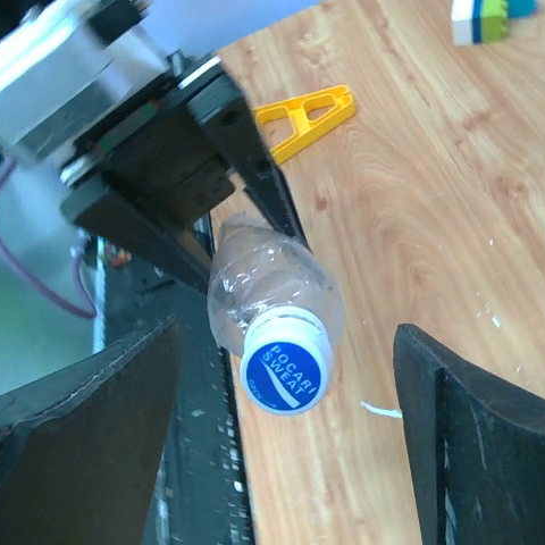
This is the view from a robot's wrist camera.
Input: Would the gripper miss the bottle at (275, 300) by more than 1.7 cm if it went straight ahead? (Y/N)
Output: Y
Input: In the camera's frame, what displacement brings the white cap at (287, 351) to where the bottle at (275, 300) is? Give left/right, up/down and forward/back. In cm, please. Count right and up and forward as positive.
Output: -0.6, 1.4, 3.6
